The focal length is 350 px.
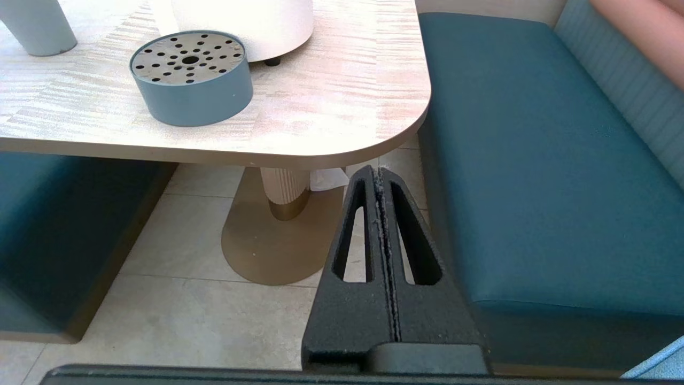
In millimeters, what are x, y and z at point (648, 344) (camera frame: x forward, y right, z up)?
(640, 570, -285)

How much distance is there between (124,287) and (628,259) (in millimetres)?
1238

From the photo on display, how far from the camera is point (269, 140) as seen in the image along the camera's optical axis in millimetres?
355

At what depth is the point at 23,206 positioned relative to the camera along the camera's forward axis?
694mm

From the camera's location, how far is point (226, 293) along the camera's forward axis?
100.7 centimetres

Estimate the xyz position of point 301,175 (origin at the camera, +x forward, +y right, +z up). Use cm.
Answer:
(110.0, -13.6, 5.3)

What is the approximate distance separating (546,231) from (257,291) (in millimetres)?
768

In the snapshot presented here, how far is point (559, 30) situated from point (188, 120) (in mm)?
1410

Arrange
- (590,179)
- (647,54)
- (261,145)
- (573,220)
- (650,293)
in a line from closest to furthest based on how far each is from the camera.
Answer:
1. (261,145)
2. (650,293)
3. (573,220)
4. (590,179)
5. (647,54)

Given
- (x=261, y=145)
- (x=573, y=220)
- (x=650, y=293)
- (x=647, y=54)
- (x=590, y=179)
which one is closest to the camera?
(x=261, y=145)

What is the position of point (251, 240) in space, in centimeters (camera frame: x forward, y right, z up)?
(113.8, -30.5, -15.8)

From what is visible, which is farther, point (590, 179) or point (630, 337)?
point (590, 179)

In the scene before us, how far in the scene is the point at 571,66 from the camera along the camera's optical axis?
1065mm

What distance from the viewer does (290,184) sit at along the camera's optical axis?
3.542ft

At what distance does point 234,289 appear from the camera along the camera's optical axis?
101.5cm

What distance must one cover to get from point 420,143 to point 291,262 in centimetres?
55.8

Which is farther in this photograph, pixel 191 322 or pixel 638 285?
pixel 191 322

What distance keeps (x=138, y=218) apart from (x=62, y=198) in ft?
1.07

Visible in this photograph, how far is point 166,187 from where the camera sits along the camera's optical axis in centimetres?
126.6

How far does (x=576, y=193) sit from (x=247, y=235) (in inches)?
36.54

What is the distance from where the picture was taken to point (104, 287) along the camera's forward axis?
971 mm

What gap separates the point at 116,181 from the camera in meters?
0.96

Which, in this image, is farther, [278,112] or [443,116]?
[443,116]
